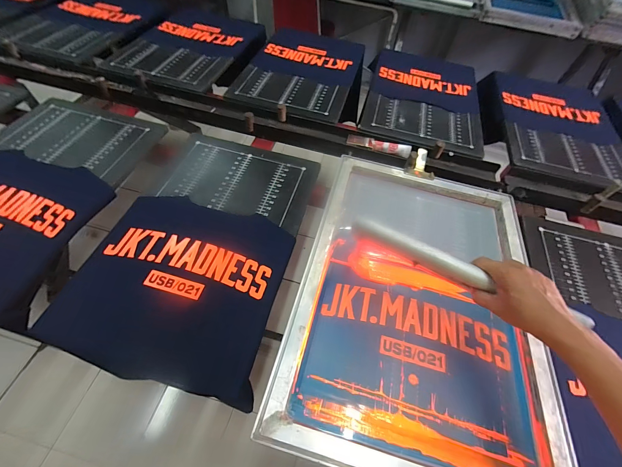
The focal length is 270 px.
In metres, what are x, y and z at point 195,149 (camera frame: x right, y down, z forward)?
(-0.320, -0.231, 0.759)

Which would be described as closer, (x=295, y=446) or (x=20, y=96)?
(x=295, y=446)

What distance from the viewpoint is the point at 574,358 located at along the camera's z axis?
30.5 cm

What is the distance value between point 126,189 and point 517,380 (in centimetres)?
92.3

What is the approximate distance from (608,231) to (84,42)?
177.6 cm

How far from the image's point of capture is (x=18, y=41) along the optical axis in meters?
0.898

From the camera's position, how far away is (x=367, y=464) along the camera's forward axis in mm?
382

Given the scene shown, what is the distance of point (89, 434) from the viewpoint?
1.022m

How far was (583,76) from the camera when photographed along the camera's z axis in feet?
5.547

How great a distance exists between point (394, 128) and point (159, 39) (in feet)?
3.171

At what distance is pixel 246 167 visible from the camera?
0.744 metres

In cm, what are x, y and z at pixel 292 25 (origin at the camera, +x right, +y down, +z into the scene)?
(-11.4, -129.1, 169.8)

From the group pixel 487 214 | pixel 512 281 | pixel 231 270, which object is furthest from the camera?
pixel 487 214

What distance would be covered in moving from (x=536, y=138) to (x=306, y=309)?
94.6 centimetres

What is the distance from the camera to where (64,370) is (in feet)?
3.659

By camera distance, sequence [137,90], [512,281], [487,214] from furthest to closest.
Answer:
[137,90]
[487,214]
[512,281]

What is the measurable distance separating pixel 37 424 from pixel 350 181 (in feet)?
4.715

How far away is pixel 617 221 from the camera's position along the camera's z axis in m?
0.732

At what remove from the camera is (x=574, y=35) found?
1.244 m

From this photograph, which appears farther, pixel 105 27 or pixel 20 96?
pixel 105 27

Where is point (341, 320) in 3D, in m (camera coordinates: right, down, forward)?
(0.058, 0.165, 0.521)

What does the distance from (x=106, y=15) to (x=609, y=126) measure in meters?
1.947

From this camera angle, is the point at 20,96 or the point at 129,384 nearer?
the point at 20,96
